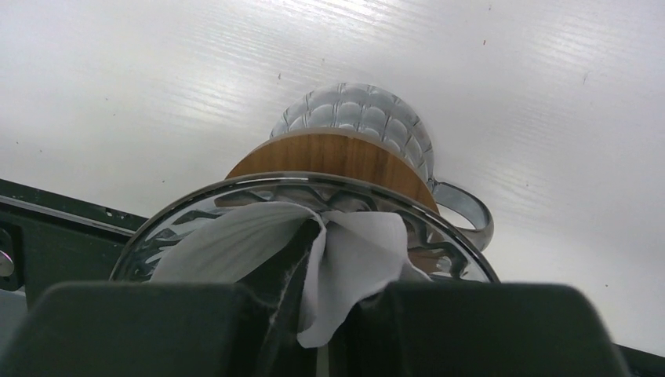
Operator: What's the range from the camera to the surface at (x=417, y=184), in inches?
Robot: approximately 5.2 in
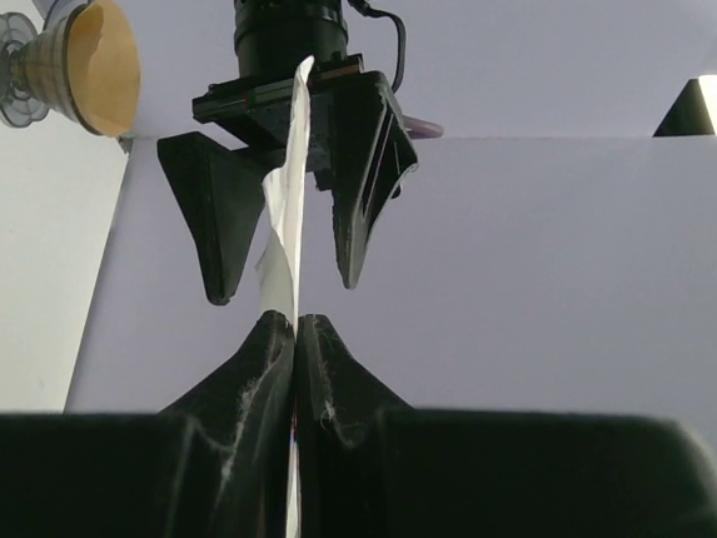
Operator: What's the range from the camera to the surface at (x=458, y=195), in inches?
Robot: approximately 36.7 in
